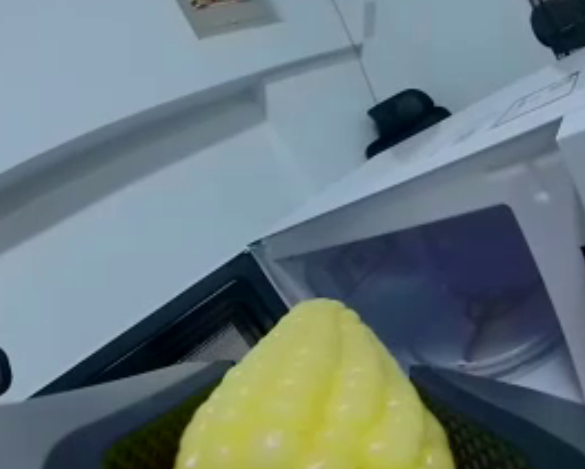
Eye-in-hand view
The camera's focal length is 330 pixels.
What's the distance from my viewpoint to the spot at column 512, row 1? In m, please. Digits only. 1.017
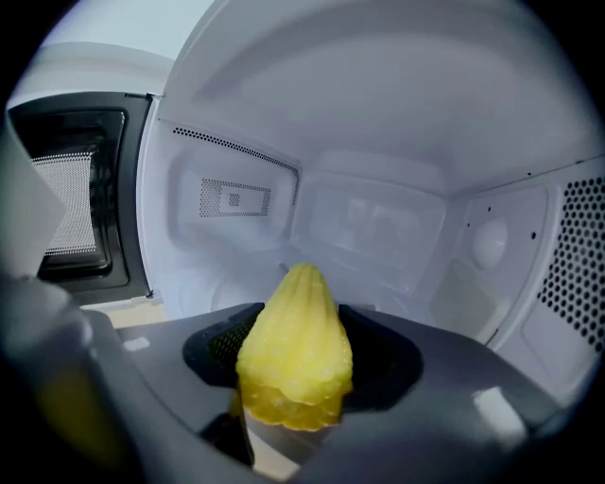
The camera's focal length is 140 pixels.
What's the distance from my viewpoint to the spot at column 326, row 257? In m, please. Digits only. 0.276
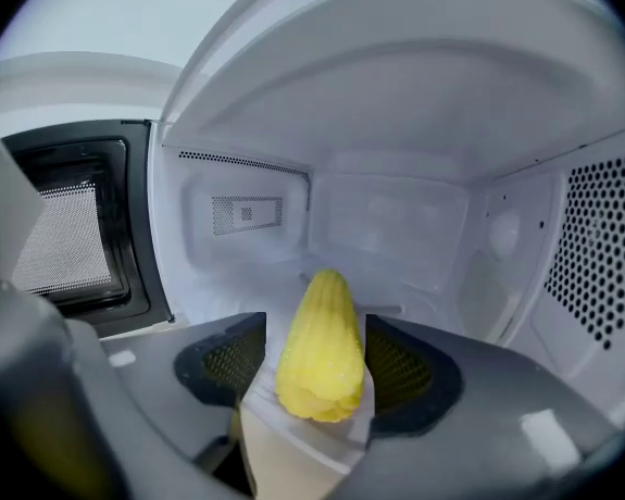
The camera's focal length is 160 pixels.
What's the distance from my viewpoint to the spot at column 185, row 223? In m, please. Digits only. 0.161
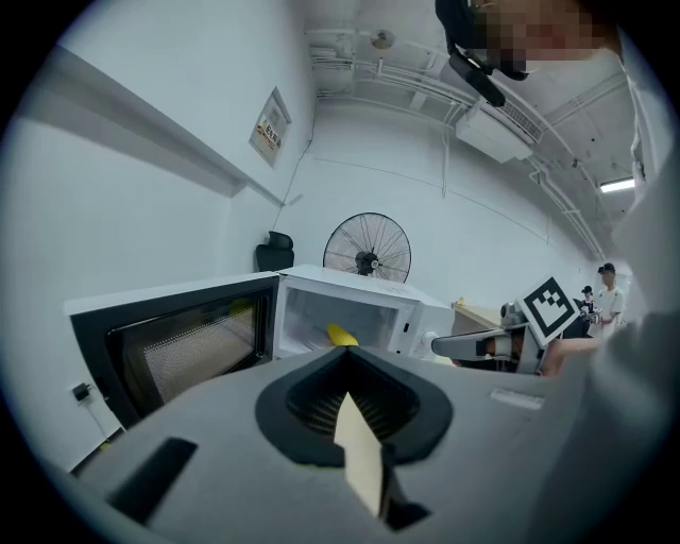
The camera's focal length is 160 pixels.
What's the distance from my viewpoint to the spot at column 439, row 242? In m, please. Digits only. 1.784
